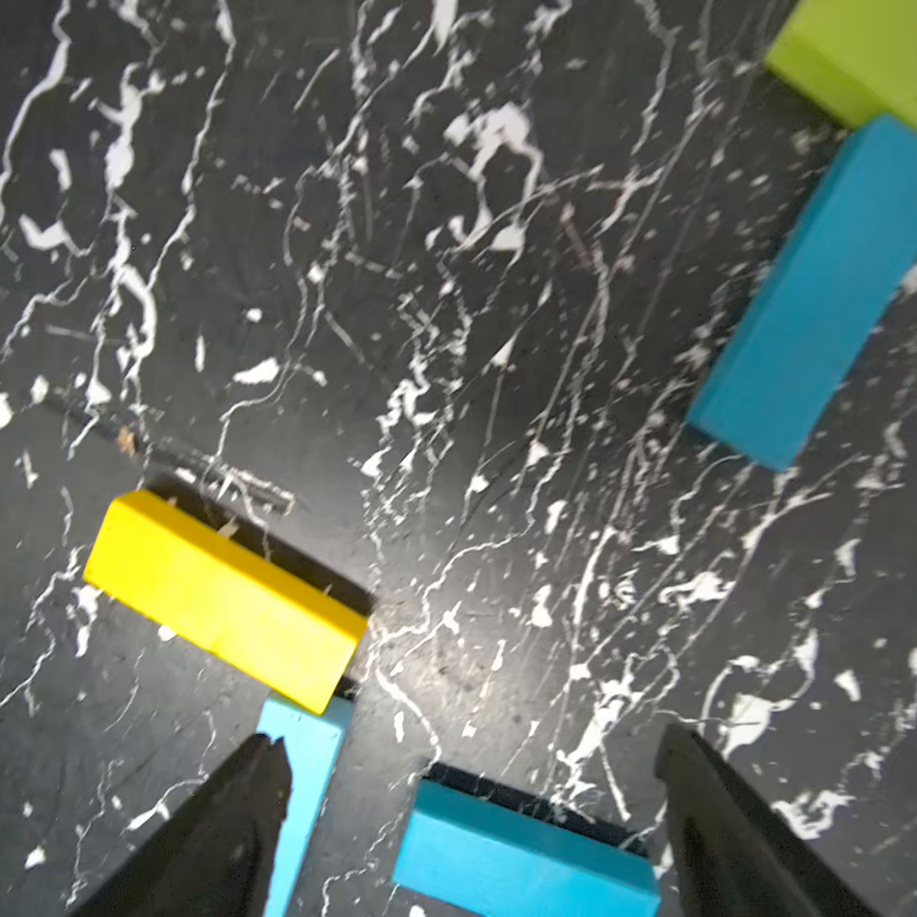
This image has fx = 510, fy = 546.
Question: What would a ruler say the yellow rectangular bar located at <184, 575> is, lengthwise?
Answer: About 8.9 cm.

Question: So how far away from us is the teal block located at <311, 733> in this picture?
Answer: About 17.3 cm.

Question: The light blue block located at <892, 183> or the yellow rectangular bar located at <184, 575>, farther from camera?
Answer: The yellow rectangular bar.

